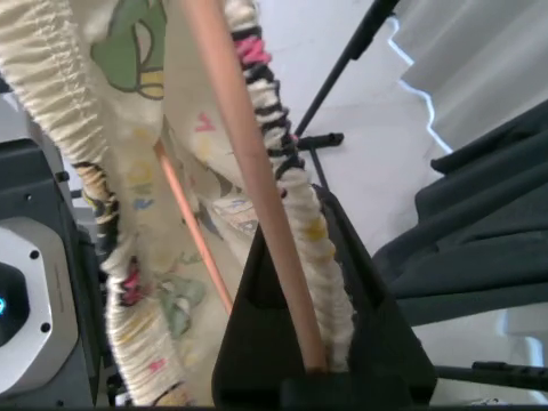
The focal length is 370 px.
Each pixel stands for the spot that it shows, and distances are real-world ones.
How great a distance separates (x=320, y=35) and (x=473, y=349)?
4.146 ft

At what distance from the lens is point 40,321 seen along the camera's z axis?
288 mm

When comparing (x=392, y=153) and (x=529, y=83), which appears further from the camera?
(x=392, y=153)

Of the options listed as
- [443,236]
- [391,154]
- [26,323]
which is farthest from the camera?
[391,154]

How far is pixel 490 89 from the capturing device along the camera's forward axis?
1208 mm

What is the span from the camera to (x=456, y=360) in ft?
3.834

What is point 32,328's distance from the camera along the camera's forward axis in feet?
0.939

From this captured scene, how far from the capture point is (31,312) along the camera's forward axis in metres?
0.290

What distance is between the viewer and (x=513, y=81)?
1134mm

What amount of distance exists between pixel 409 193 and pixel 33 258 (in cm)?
124.0

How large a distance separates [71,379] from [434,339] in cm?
115.5

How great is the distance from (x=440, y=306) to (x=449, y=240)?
5.92 inches

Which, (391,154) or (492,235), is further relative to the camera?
(391,154)

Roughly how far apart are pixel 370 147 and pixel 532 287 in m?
1.010

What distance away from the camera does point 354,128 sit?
1.366 meters

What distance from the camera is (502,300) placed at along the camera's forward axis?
1.400ft

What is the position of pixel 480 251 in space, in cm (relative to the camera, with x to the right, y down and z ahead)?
(26.7, 6.0, 47.8)

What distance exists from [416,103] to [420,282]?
3.638 feet

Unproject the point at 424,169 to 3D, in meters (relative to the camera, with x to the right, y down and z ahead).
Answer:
(0.563, -0.135, 1.387)

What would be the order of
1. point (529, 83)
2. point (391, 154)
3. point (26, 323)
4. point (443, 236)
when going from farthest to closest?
point (391, 154) > point (529, 83) > point (443, 236) > point (26, 323)

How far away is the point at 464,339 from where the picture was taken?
1.200 m

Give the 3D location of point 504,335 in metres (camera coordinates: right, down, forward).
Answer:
(0.771, 0.435, 1.232)

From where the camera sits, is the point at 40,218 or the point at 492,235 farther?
the point at 492,235
